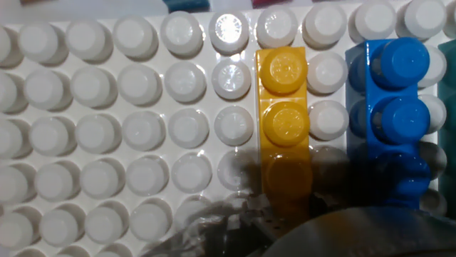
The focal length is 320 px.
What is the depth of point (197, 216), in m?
0.225
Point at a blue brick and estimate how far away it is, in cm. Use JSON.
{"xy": [388, 61], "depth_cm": 17.4}
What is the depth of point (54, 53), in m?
0.217
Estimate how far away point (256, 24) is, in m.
0.221
